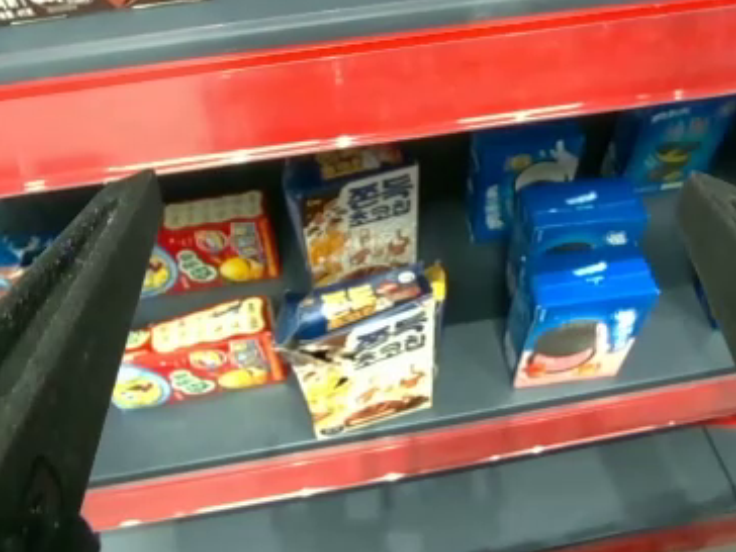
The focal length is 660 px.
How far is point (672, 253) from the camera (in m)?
0.63
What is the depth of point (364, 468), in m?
0.55
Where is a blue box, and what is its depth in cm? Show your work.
Location: (522, 154)
Opposite edges: (468, 188), (574, 173)
Span in pixels = √((574 - 468)² + (188 - 173)²) = 107 px
Real span ≈ 9.7 cm
Distance = focal length · real span / span in pixels = 660 · 9.7 / 107 = 59.8 cm
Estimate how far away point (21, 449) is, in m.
0.07
